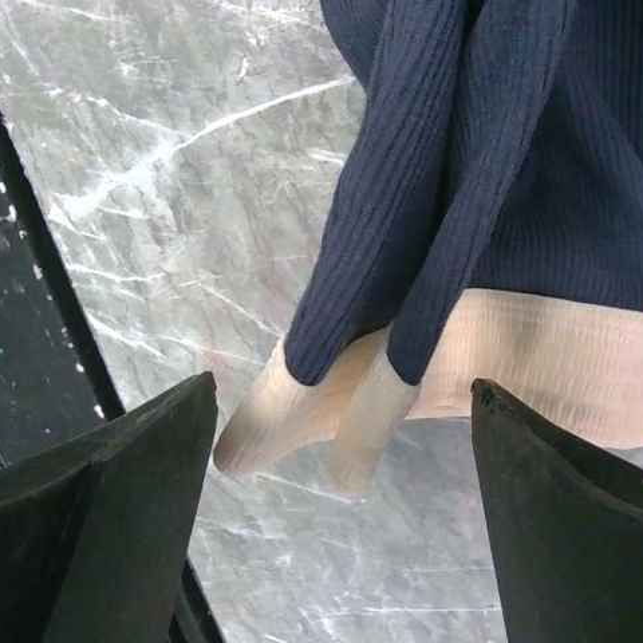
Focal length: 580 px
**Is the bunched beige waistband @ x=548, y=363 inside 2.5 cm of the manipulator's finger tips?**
Nope.

